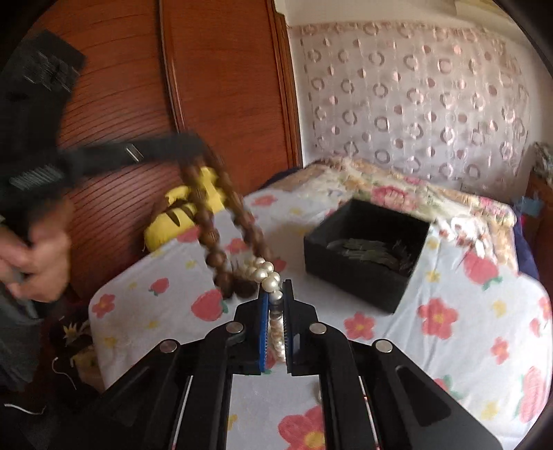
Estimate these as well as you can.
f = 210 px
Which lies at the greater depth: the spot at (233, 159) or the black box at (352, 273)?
the spot at (233, 159)

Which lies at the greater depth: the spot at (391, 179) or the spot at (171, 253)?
the spot at (391, 179)

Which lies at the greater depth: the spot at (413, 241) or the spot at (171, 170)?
the spot at (171, 170)

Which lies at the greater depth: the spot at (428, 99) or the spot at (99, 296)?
the spot at (428, 99)

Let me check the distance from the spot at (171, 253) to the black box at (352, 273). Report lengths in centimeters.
30.9 cm

